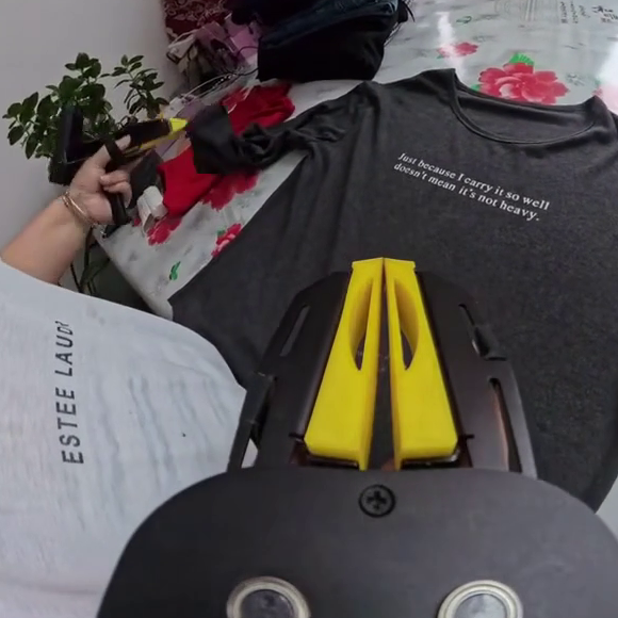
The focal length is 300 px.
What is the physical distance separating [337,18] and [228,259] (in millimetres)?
493

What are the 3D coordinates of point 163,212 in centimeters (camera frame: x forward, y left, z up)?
(56.9, 30.7, 18.7)

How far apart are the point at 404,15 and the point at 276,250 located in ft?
1.934

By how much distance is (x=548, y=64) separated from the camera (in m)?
0.254

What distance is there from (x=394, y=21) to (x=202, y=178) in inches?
19.18

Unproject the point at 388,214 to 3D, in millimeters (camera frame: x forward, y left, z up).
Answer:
(304, -84, 101)

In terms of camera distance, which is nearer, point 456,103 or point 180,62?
point 456,103

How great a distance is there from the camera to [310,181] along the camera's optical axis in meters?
0.379

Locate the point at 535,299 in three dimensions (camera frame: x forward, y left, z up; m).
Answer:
(0.207, -0.190, 0.003)

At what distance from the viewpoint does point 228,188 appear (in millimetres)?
493

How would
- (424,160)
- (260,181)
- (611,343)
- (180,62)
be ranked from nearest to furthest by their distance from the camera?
(611,343) → (424,160) → (260,181) → (180,62)

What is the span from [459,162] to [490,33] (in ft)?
1.224

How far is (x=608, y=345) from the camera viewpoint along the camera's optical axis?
0.531 ft

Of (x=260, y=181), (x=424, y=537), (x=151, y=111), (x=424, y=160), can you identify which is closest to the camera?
(x=424, y=537)

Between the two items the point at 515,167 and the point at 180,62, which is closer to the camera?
the point at 515,167

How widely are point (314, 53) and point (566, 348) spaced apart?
63.4cm

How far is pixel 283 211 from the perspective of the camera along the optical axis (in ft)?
1.267

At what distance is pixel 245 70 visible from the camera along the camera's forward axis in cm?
70.5

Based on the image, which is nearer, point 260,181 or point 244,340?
point 244,340

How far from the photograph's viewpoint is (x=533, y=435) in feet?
0.586

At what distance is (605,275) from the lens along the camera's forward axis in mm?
174

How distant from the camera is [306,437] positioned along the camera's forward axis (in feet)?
0.216

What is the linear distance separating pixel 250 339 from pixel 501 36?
2.140ft
